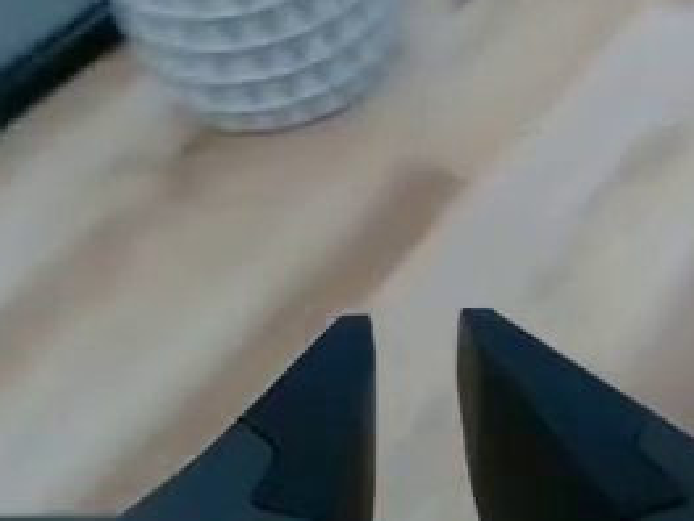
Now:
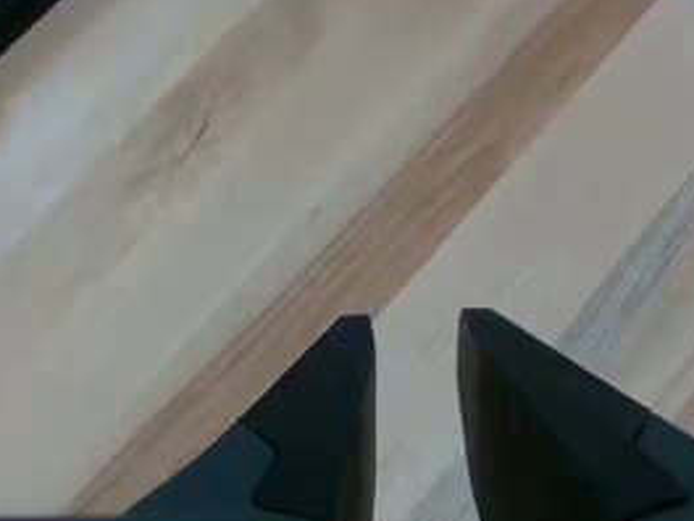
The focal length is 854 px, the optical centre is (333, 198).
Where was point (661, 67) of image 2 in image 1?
[394, 328]
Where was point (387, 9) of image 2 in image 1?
[183, 256]
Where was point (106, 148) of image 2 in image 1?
out of view
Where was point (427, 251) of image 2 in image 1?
hidden
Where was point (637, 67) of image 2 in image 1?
hidden
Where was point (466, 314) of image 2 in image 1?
on the gripper
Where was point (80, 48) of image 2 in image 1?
out of view
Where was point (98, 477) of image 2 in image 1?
out of view
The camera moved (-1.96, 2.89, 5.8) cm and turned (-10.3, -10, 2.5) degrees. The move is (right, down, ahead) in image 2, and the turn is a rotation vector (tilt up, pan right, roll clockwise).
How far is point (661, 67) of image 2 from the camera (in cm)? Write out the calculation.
In image 1: (394, 328)
Lens distortion: small
Without the rotation = (394, 328) rotated by (10.3, 10, -2.5) degrees = (549, 168)
Parallax in x = 549 − 661 = -112 px
Pixels from centre = 549 − 333 = 216 px
Depth = (focal length × move right − pixels from centre × move ahead) ÷ parallax = (854 × (-1.96) − 216 × 5.8) ÷ (-112) = (-1673.84 − 1252.8) ÷ (-112) = -2926.64 ÷ (-112) = 26.1 cm
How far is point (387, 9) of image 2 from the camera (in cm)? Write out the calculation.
In image 1: (183, 256)
Lens distortion: small
Without the rotation = (183, 256) rotated by (10.3, 10, -2.5) degrees = (333, 105)
Parallax in y = 105 − 9 = 96 px
Pixels from centre = 105 − 198 = -93 px
Depth = (focal length × move down − pixels from centre × move ahead) ÷ parallax = (854 × 2.89 − (-93) × 5.8) ÷ 96 = (2468.06 − (-539.4)) ÷ 96 = 3007.46 ÷ 96 = 31.3 cm
